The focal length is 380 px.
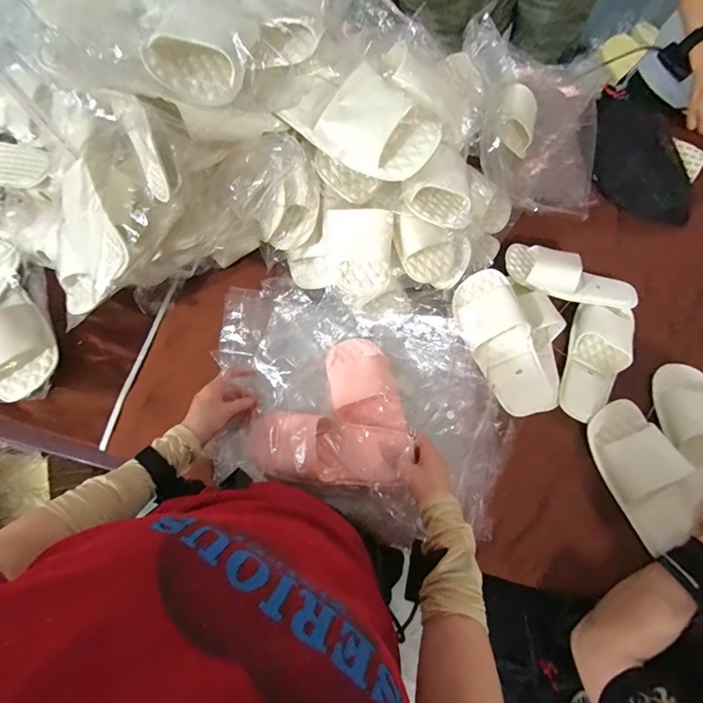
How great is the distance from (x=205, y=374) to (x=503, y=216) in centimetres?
61.1

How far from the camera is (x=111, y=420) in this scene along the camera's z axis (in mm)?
592

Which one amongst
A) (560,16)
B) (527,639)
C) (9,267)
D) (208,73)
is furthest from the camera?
(560,16)

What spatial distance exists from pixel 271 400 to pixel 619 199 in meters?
0.779

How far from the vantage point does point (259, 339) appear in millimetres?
609

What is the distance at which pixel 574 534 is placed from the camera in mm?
558

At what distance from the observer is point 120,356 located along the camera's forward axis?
617mm

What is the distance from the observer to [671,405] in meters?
0.599

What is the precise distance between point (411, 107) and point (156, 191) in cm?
33.3

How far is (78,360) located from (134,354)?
81 mm

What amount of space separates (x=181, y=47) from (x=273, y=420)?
50.1cm

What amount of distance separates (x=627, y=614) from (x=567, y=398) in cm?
30.2

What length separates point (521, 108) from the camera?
692 mm

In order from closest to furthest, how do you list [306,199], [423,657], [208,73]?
1. [423,657]
2. [208,73]
3. [306,199]

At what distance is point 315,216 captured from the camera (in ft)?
1.855

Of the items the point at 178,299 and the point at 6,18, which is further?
the point at 6,18

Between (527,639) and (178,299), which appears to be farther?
(527,639)

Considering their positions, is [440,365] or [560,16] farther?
[560,16]

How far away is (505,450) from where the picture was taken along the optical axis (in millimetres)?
586

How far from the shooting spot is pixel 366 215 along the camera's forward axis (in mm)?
526

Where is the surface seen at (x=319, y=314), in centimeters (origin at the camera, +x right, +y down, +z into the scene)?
(-5.2, -6.1, 62.0)

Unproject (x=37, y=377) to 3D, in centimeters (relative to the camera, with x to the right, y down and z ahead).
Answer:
(-48.3, 4.0, 57.8)

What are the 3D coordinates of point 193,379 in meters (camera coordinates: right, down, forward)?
(-0.263, 0.047, 0.625)
